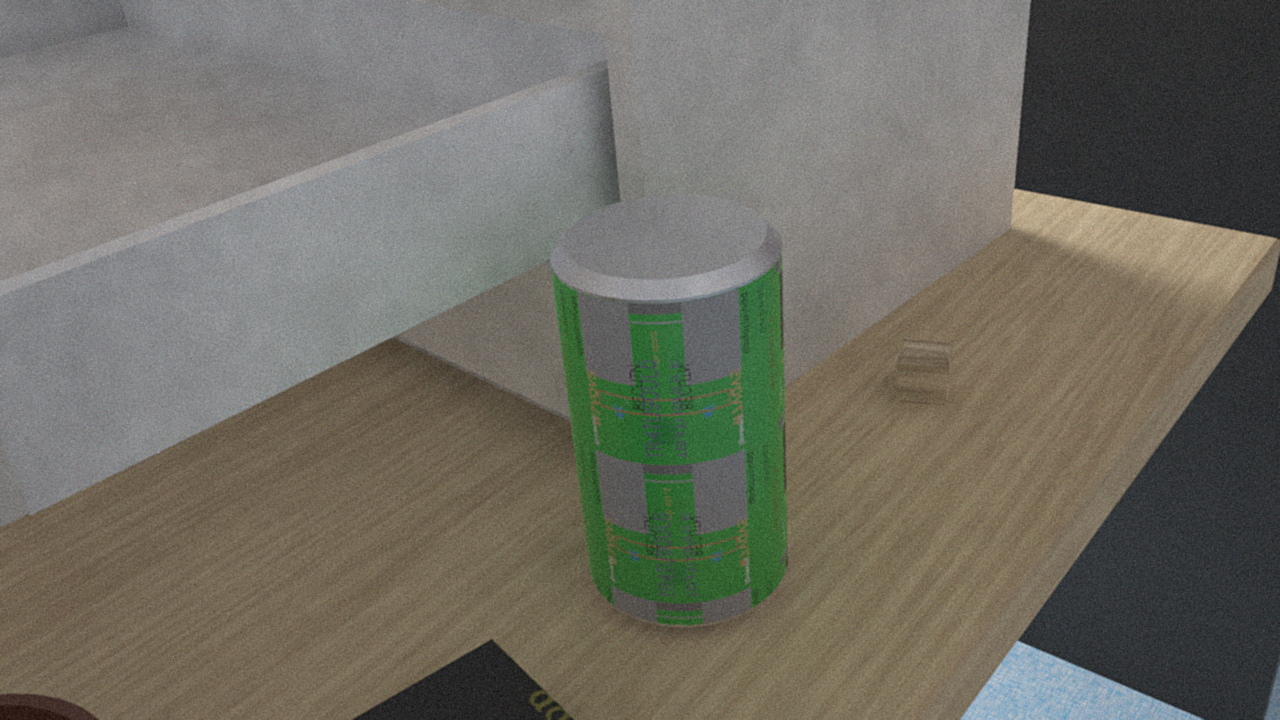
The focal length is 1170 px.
Camera distance of the can @ (677, 404)?
a. 319 mm
b. 456 mm
a. 319 mm

Camera distance of pixel (766, 178)?
a. 432 mm
b. 809 mm
a. 432 mm

Camera distance of pixel (629, 562)?
a. 354 mm
b. 714 mm
a. 354 mm

Camera distance of pixel (470, 653)?
a. 901 mm
b. 195 mm
c. 325 mm
d. 541 mm
c. 325 mm

